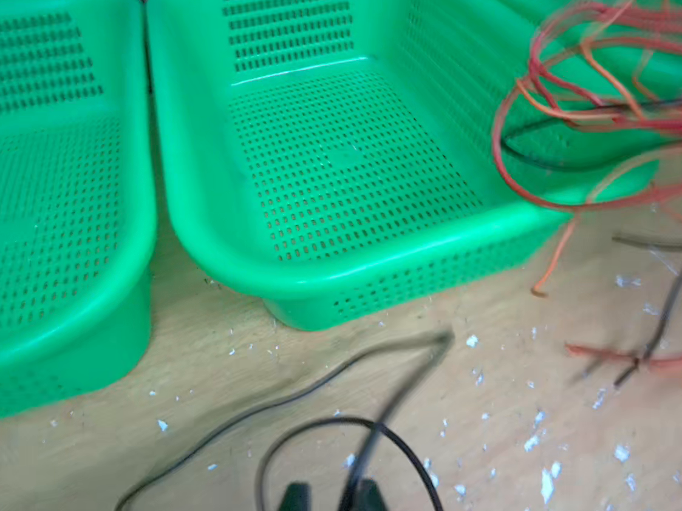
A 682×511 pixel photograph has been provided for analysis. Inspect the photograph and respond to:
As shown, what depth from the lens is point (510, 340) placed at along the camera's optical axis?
26.1 cm

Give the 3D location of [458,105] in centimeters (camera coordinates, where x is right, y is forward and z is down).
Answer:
(10.2, 36.5, -12.1)

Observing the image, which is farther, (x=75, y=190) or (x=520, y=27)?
(x=75, y=190)

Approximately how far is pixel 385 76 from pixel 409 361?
312 mm

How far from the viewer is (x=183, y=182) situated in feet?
0.679

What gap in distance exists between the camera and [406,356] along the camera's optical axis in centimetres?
25.4

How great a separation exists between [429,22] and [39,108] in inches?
15.28

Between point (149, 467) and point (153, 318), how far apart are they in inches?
3.57

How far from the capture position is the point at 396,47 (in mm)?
442

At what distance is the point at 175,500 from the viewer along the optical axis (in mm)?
204

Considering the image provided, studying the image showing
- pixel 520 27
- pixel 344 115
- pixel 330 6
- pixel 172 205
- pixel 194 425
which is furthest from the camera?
pixel 330 6

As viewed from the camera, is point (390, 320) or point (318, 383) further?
point (390, 320)

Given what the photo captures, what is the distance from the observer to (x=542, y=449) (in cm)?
22.1

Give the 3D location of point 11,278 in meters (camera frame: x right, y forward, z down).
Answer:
(-0.235, 0.284, 0.016)

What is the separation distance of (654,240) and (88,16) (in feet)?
1.665

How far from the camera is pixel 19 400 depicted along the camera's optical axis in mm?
207

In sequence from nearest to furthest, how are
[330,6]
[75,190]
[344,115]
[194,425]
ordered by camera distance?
[194,425] → [75,190] → [344,115] → [330,6]

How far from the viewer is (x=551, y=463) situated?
216mm

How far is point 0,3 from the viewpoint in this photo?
14.11 inches

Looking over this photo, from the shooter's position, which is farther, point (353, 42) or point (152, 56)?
point (353, 42)

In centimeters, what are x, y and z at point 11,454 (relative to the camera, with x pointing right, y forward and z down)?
(-18.3, 21.7, 10.4)

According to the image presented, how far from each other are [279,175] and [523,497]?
0.272 metres

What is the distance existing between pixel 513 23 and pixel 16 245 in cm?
40.3
